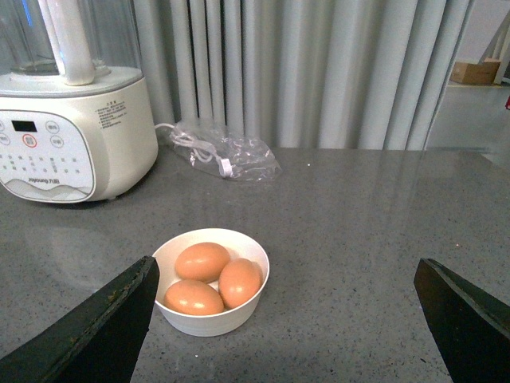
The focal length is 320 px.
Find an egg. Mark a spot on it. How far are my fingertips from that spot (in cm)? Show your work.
Where the fingertips would meet: pixel (280, 266), depth ≈ 10.0 cm
Egg: pixel (202, 261), depth ≈ 32.3 cm
Ahead = object depth − fingertip depth = 32.3 − 10.0 = 22.3 cm
Right of the fingertips ≈ -6.2 cm
Down from the fingertips ≈ 4.5 cm
Distance = √(ahead² + right² + down²) = √(22.3² + (-6.2)² + 4.5²) = 23.6 cm
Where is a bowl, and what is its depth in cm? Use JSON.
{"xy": [240, 245], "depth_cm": 35.0}
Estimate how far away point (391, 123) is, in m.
0.671
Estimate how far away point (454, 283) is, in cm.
8.4
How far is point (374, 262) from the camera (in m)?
0.378
